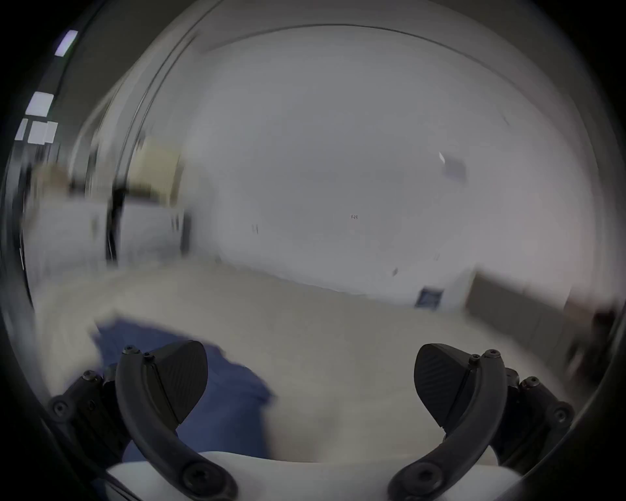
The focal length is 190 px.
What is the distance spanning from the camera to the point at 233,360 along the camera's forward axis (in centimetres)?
35.6

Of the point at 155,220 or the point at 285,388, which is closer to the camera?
the point at 285,388

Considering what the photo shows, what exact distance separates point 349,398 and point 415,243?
3.404ft

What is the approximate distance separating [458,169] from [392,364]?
1328 millimetres

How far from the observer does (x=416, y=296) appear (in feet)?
3.65

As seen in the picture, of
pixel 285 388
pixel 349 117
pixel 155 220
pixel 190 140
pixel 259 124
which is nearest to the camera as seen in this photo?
pixel 285 388

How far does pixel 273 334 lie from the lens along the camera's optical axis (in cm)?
50.4

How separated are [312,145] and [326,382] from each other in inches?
50.06

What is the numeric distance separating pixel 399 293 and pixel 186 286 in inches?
47.54

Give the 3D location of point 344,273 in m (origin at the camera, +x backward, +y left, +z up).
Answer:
(-1.171, -0.200, -0.139)

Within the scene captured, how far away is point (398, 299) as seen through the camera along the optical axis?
113.3cm

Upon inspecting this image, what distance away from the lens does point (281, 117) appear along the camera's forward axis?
113.4 centimetres

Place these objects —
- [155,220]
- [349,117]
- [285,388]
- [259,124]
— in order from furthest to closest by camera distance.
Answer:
[259,124], [349,117], [155,220], [285,388]

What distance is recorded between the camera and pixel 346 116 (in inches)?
41.91

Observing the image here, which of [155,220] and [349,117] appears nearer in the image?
[155,220]

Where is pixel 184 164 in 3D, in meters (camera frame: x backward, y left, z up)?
(-1.312, 1.180, 0.795)

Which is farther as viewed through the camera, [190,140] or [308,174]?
[190,140]

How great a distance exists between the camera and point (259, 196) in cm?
121.8

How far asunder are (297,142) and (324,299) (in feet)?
3.40

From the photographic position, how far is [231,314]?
0.55 m

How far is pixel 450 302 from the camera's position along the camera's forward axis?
1072 millimetres

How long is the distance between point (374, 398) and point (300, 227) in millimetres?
1025

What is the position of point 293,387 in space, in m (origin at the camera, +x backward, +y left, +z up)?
(-0.324, 0.043, -0.287)
